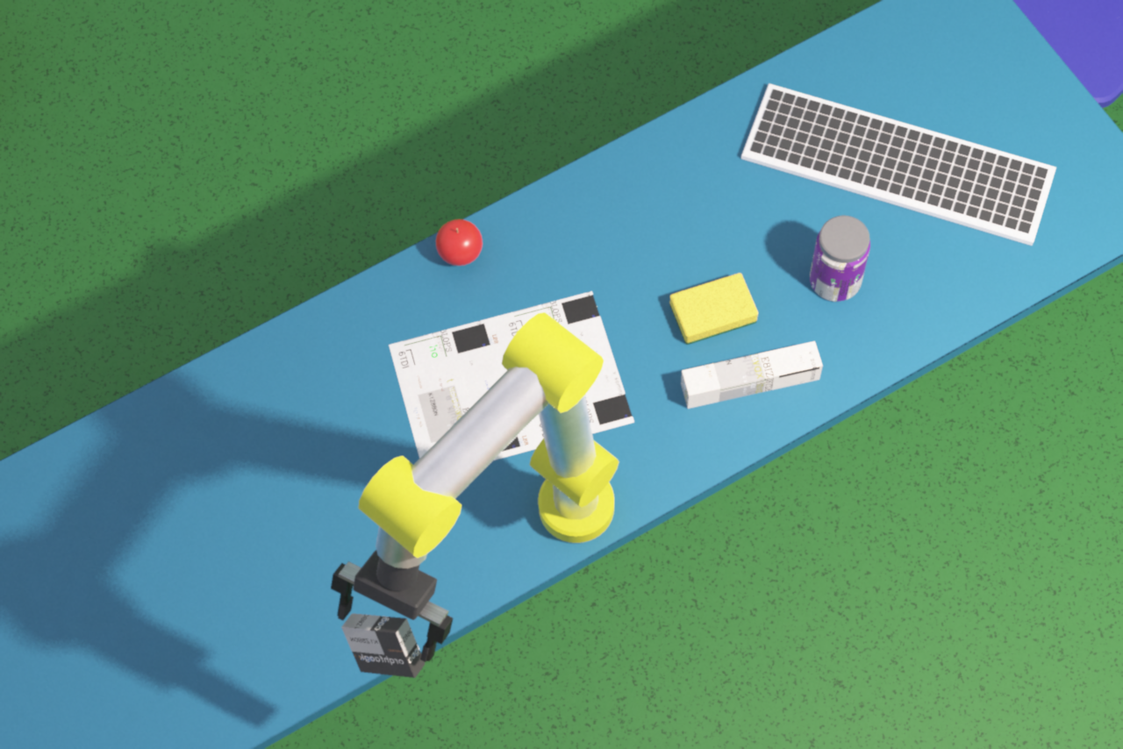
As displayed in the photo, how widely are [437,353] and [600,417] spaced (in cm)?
24.9

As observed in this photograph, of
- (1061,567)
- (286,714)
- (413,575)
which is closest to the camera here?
(413,575)

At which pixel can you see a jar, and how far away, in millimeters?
(840, 258), 2689 millimeters

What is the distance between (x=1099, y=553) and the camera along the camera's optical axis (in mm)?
3364

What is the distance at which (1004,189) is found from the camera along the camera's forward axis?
285.3cm

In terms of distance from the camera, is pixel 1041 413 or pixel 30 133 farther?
pixel 30 133

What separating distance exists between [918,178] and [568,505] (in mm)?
729

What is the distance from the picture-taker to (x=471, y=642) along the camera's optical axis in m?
3.328

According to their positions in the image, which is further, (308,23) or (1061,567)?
(308,23)

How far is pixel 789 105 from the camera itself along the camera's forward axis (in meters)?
2.920

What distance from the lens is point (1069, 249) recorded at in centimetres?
283.0

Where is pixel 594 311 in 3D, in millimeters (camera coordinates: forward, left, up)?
(2808, -46, 89)

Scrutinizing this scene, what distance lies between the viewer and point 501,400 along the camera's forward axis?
2180 mm

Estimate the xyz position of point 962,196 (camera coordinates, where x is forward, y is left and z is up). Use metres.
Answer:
(2.850, -0.575, 0.255)

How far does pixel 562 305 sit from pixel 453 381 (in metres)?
0.192

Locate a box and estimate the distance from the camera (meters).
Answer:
(751, 374), 2.711 meters

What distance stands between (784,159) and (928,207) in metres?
0.218

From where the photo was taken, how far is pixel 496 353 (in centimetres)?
278.6

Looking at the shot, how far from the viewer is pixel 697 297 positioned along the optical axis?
2780 millimetres
